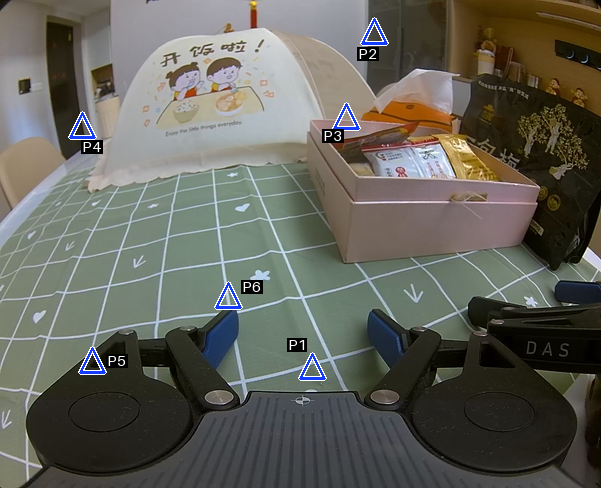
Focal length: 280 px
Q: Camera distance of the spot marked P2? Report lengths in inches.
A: 58.0 inches from the camera.
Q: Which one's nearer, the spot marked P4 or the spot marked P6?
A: The spot marked P6, by the look of it.
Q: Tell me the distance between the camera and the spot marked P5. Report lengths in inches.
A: 2.6 inches, roughly.
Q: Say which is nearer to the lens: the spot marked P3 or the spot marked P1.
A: It looks like the spot marked P1 is nearer.
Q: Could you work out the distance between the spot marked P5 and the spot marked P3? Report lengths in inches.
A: 28.8 inches
